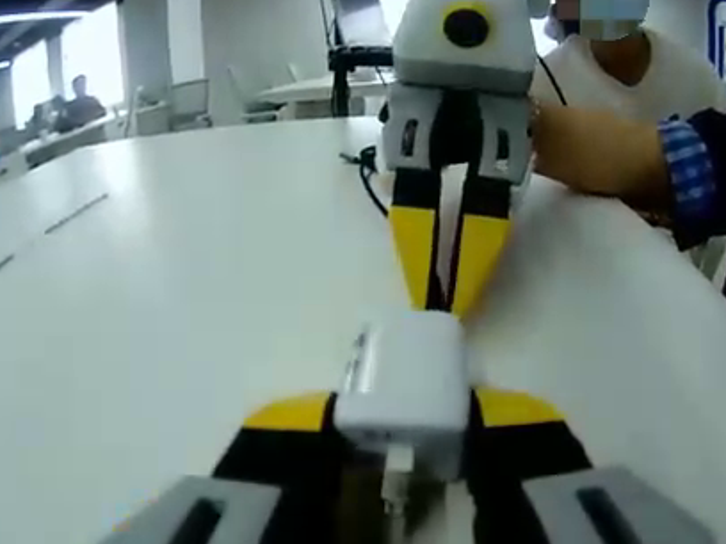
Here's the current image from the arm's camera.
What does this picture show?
A gripper with yellow and black fingers holds a white charger adapter with a cable plugged in above a white table, while a second similar gripper faces it in an office-like room.
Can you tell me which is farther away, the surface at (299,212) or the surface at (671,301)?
The surface at (299,212) is deeper.
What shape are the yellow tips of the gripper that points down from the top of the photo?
Tapered, narrowing to a point
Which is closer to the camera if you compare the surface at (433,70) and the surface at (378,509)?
The surface at (378,509).
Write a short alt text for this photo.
Two yellow-tipped grippers meet at a white charger over a white table.
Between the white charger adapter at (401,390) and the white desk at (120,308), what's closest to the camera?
It looks like the white charger adapter is nearer.
